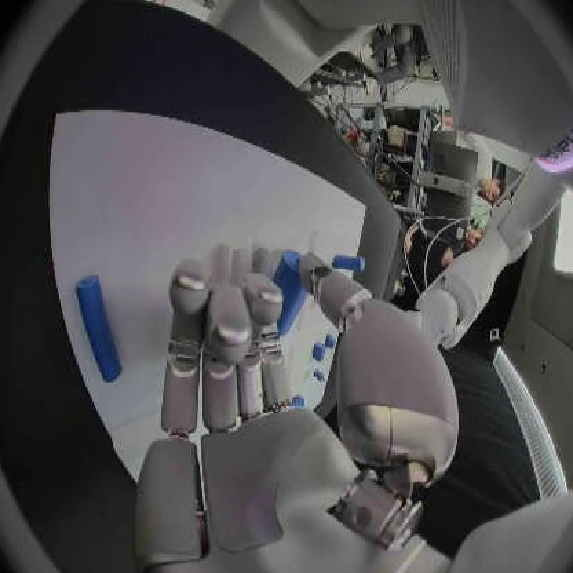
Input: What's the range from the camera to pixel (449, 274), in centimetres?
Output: 30.1 centimetres, roughly.
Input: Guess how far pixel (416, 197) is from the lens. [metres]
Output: I'd estimate 1.025 metres.
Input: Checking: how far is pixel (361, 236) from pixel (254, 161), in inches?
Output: Around 10.1 inches, point to point.
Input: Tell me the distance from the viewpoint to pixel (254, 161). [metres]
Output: Depth: 0.132 metres.
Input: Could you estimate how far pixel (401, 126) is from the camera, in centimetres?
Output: Estimated at 104.7 centimetres.
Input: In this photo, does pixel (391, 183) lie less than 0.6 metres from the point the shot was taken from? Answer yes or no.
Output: No
